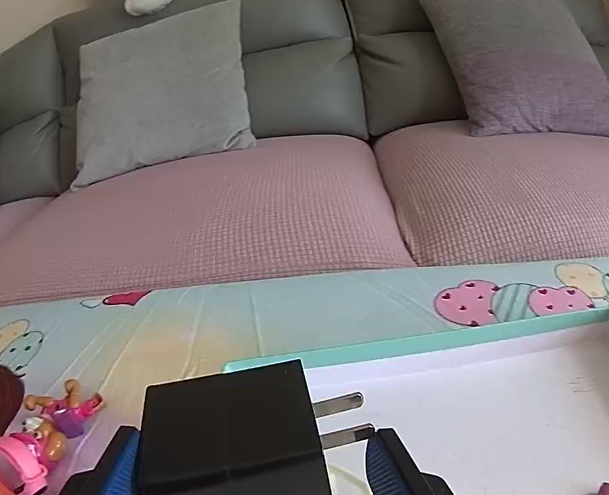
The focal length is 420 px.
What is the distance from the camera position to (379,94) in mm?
881

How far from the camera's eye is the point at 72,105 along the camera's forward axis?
98.8cm

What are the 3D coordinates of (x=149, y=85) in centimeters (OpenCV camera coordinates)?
(-30.4, -34.8, 77.9)

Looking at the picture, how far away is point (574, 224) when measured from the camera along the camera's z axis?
0.426 metres

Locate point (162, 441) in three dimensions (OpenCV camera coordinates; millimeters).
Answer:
(-38, 51, 98)

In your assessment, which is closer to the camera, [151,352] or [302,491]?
[302,491]

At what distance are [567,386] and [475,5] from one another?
80.6 centimetres

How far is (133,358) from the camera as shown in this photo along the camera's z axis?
314 millimetres

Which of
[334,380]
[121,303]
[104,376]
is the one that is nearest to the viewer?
[334,380]

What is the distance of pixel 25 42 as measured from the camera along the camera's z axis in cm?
95.6

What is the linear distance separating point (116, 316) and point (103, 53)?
2.459 feet

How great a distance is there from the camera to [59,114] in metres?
0.982

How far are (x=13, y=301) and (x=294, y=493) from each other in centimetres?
53.2

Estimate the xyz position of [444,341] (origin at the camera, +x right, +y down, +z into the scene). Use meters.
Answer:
(0.092, 0.058, 0.257)

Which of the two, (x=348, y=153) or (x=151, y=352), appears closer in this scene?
(x=151, y=352)

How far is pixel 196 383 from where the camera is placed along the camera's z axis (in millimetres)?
114

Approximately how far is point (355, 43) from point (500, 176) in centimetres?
55.5

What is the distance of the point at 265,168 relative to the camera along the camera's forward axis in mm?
671

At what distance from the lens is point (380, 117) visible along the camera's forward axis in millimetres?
896

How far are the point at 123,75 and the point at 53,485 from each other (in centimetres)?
81.9

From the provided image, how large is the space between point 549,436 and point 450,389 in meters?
0.074

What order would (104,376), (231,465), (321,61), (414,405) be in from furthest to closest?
(321,61) > (104,376) > (414,405) > (231,465)

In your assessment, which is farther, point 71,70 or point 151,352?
point 71,70
